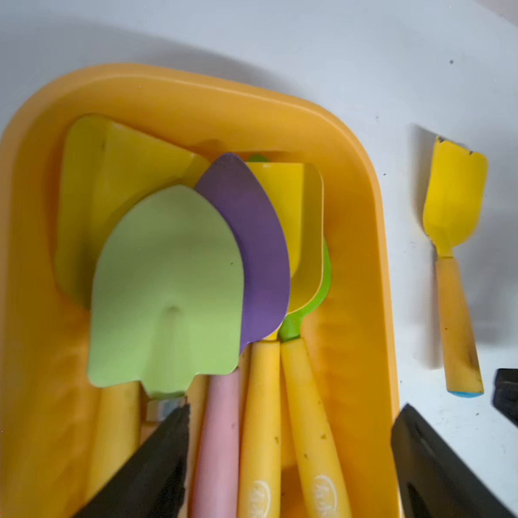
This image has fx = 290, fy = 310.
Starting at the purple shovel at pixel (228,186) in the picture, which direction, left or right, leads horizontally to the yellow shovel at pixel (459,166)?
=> Right.
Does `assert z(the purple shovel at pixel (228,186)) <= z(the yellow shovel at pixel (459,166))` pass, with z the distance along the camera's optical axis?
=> Yes.
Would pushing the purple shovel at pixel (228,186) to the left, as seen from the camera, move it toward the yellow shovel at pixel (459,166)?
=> No.
